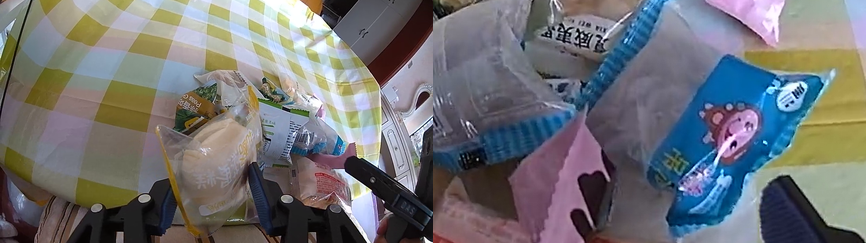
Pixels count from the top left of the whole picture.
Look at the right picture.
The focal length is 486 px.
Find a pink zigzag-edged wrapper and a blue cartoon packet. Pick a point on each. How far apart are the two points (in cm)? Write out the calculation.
Pink zigzag-edged wrapper: pixel (562, 205), depth ≈ 11.2 cm
Blue cartoon packet: pixel (728, 142), depth ≈ 14.6 cm
Difference in the image plane ≈ 5.2 cm
Depth difference = 14.6 - 11.2 = 3.4 cm
Straight-line distance = sqrt(difference in the image plane^2 + depth difference^2) = sqrt(5.2^2 + 3.4^2) = 6.2 cm
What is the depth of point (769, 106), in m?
0.148
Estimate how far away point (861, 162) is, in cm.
16.9
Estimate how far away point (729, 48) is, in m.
0.211
